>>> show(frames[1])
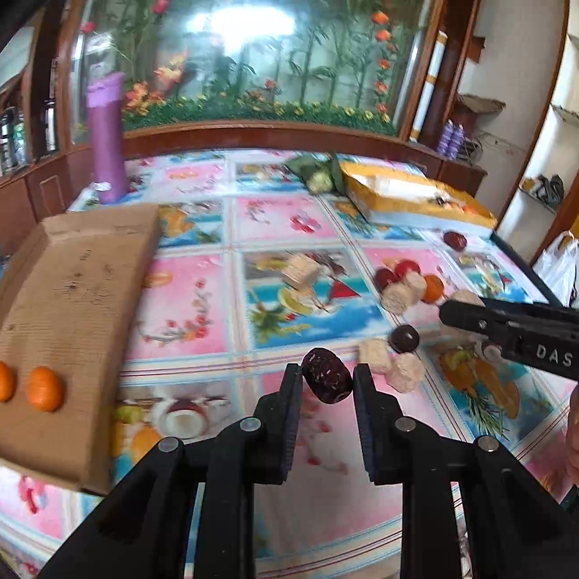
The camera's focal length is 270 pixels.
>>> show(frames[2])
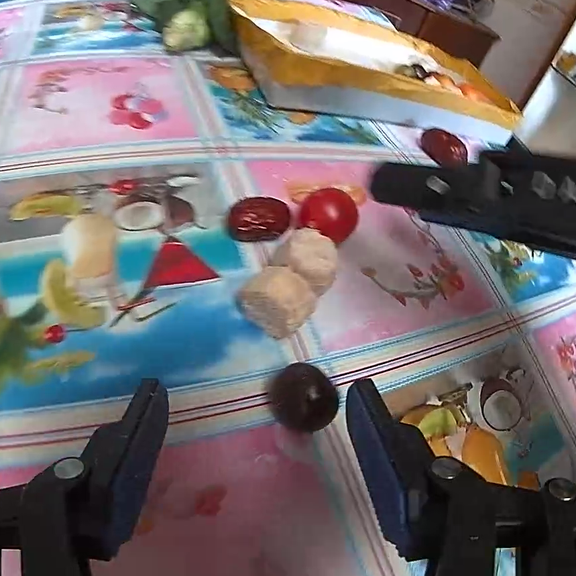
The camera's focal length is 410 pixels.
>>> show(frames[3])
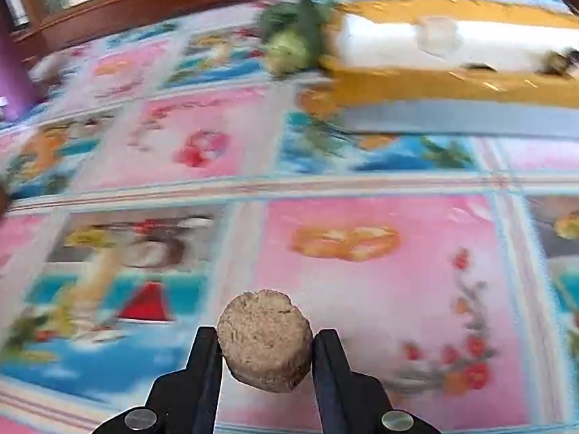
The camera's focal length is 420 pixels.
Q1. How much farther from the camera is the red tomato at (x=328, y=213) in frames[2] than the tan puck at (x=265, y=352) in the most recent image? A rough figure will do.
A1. 4 inches

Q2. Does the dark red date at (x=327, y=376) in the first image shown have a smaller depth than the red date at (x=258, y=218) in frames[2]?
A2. yes

